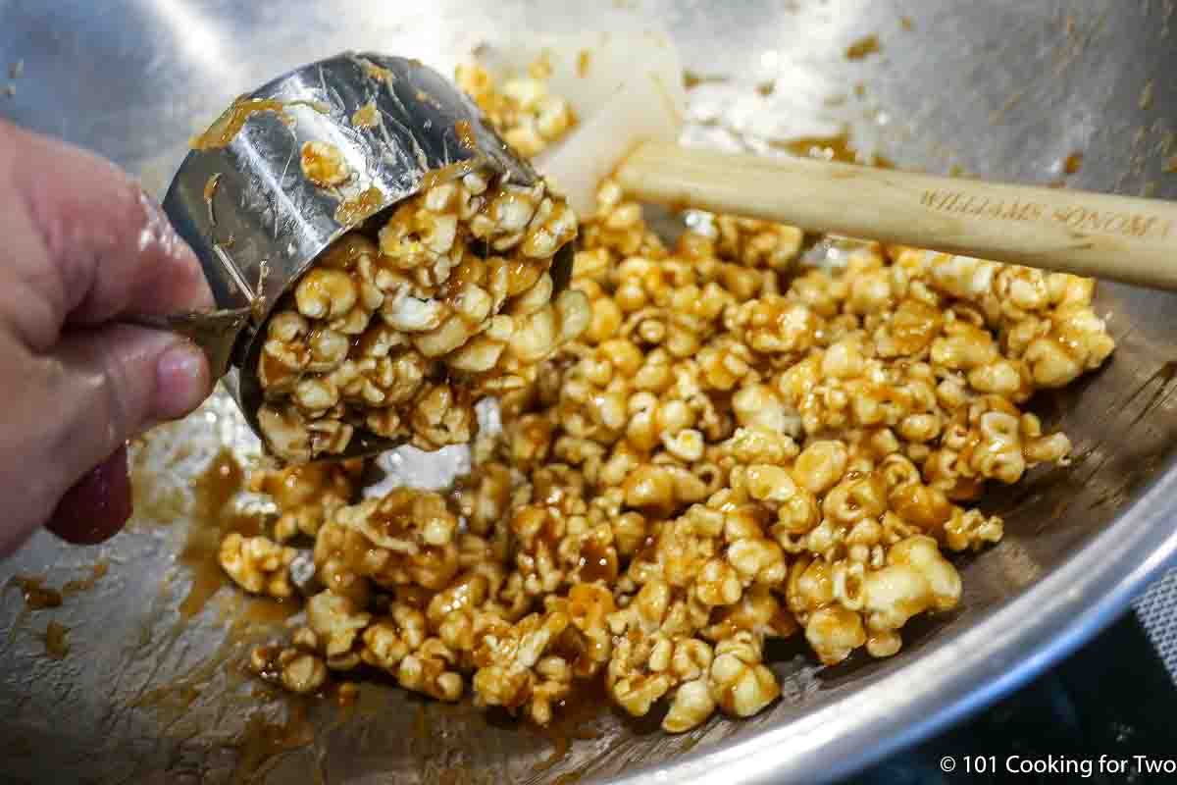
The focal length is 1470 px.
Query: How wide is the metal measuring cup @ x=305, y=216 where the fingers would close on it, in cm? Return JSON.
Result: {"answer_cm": 8.5}
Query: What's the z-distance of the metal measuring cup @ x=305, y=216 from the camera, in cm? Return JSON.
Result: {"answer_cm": 32.7}
